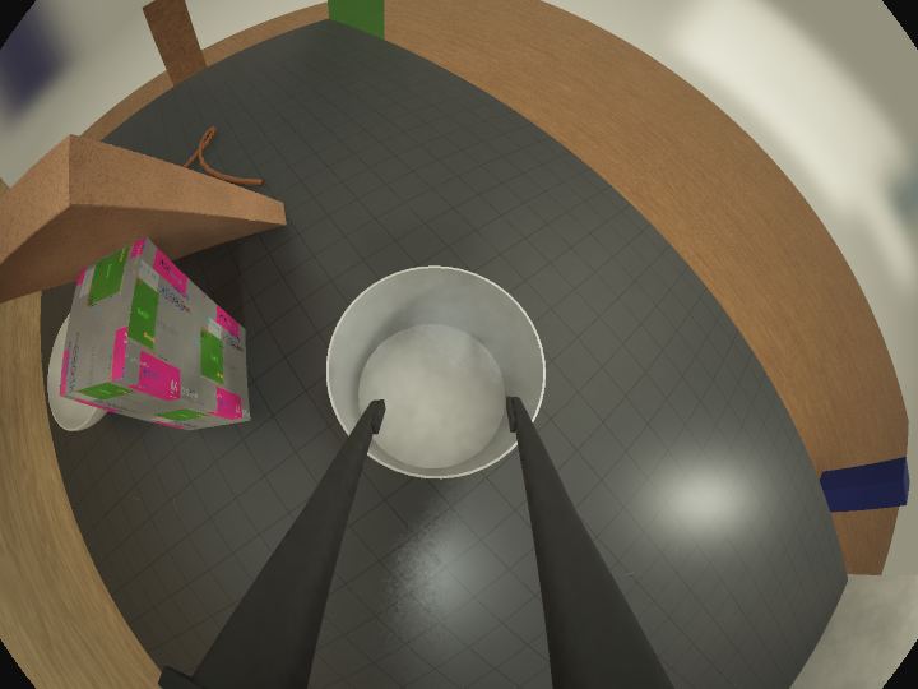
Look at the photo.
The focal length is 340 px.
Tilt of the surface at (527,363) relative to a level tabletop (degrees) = 90
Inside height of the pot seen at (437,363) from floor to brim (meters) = 0.079
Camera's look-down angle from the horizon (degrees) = 70
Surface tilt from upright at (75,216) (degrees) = 37
